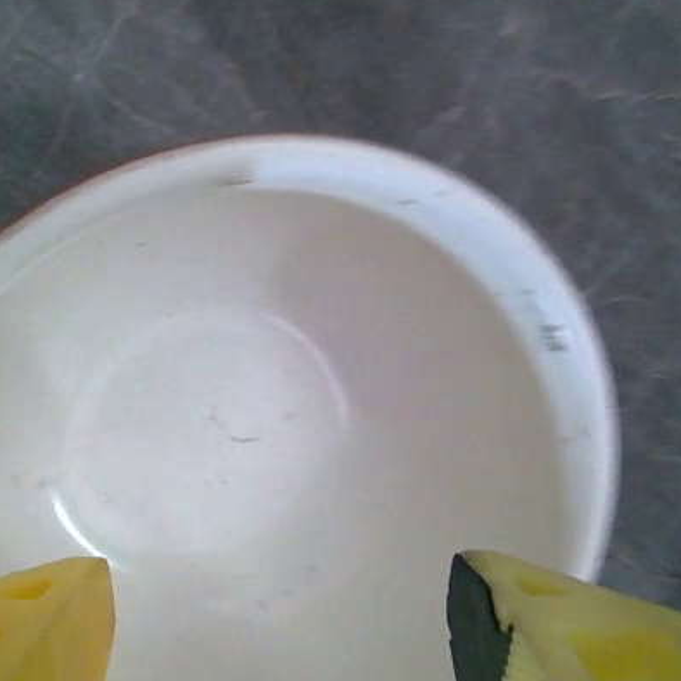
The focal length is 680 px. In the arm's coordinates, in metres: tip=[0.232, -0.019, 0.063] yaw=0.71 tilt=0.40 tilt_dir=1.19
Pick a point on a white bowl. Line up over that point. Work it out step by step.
White bowl: pixel (267, 372)
Going straight down, the gripper lands at: (186, 446)
Error right in the picture: about 0.017 m
Error up in the picture: about 0.014 m
Picture right, in the arm's axes = (cos(yaw), sin(yaw)) = (cos(0.71), sin(0.71)) = (0.758, 0.652)
Picture up, in the arm's axes = (-sin(yaw), cos(yaw)) = (-0.652, 0.758)
Move = error right * picture right + error up * picture up = 0.017 * (0.758, 0.652) + 0.014 * (-0.652, 0.758) = (0.004, 0.022) m
New position = tip + move = (0.232, -0.019) + (0.004, 0.022) = (0.236, 0.003) m
Length of the move = sqrt(0.004^2 + 0.022^2) = 0.022 m
Lined up before the move (within 0.02 m)? 0.022 >= 0.02, so no
